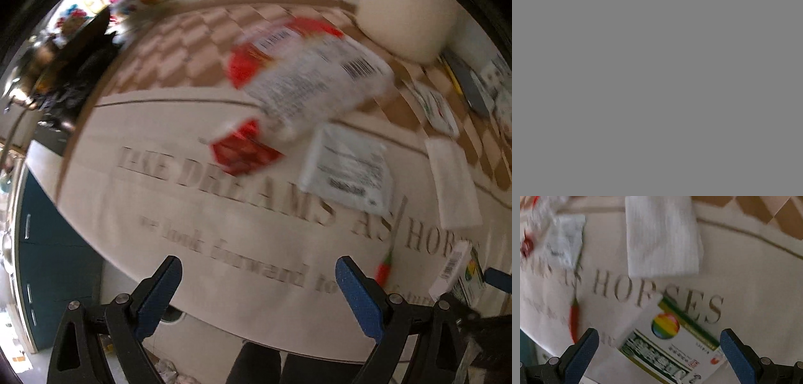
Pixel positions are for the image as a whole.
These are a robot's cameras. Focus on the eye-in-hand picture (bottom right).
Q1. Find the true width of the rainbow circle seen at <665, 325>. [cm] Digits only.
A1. 2.7

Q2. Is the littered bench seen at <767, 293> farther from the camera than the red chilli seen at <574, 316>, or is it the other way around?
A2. red chilli

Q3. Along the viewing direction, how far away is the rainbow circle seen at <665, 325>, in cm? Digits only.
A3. 14.4

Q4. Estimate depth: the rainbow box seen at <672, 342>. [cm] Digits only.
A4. 14.3

